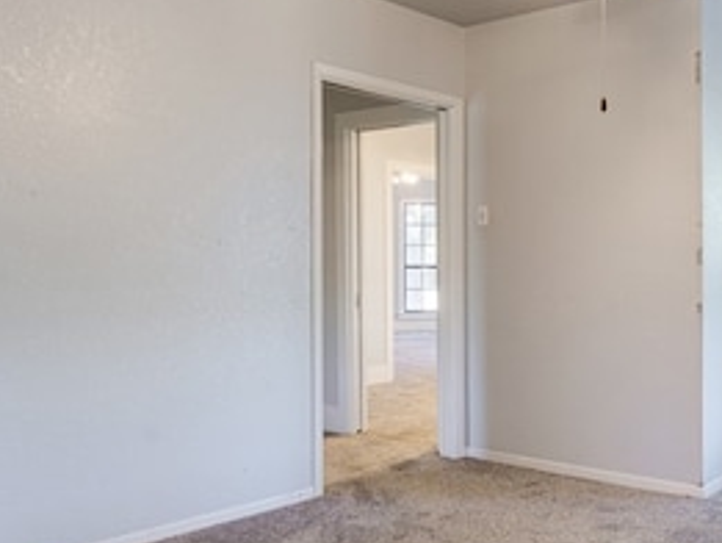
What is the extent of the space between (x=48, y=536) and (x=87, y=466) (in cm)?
28

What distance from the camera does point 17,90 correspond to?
3.45m

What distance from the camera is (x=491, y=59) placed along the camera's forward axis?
4.84m

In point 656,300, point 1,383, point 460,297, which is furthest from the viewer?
point 460,297

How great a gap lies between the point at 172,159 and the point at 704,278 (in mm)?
2513

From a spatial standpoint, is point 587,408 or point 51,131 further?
point 587,408

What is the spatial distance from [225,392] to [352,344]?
77.0 inches

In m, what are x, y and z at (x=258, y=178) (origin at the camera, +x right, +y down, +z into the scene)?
(-0.44, -0.43, 4.11)

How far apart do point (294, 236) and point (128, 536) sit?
1499 mm

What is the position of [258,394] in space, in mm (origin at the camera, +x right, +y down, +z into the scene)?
(-445, 584, 4125)

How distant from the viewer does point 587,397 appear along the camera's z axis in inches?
172

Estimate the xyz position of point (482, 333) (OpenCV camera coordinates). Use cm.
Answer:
(74, 37, 491)

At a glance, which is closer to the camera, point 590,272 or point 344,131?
point 590,272

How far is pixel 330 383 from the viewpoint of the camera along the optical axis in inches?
238

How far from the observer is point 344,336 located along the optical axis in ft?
19.1

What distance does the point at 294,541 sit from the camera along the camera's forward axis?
365 centimetres

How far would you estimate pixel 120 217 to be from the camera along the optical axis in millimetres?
3700

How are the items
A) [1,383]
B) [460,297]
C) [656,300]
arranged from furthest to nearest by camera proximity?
[460,297], [656,300], [1,383]

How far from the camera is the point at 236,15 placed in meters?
4.03

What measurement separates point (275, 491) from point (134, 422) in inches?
31.8

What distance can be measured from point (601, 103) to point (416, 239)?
28.0 feet

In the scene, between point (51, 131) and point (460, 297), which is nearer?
point (51, 131)

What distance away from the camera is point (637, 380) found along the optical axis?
13.5ft
